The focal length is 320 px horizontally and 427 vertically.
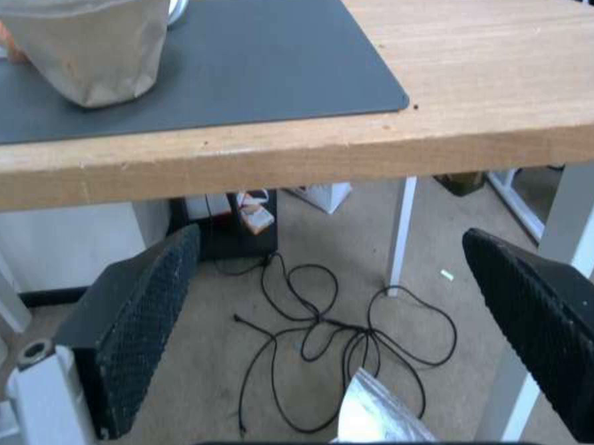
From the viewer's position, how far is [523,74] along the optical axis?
24.1cm

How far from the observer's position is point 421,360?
91.4 centimetres

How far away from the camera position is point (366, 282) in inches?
44.57

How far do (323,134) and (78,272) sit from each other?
1.149 meters

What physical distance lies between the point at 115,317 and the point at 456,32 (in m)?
0.373

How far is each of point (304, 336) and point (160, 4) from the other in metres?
0.879

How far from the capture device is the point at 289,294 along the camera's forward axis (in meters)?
1.106

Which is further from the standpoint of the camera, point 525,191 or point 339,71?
point 525,191

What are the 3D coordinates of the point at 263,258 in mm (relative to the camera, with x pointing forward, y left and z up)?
(1220, 128, -102)

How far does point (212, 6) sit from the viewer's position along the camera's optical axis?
46.6 centimetres

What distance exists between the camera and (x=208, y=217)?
1241 millimetres

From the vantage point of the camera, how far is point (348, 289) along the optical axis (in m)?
1.112

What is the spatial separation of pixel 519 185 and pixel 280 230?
1.120m

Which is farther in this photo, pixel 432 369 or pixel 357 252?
pixel 357 252

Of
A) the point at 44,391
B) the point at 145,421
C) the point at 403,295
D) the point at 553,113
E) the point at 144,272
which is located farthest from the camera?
the point at 403,295

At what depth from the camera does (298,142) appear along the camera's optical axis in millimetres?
191

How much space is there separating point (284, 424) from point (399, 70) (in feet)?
2.455

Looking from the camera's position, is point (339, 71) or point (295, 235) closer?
point (339, 71)

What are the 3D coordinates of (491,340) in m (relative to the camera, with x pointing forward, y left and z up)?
(0.939, -0.574, -0.263)

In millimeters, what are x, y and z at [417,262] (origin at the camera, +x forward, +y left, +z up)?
(1174, -442, -110)

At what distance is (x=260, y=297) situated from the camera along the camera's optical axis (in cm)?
110.2

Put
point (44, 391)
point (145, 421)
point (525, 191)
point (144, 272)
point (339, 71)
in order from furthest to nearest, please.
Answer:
point (525, 191) → point (145, 421) → point (339, 71) → point (144, 272) → point (44, 391)

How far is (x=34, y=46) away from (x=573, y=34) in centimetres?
44.1
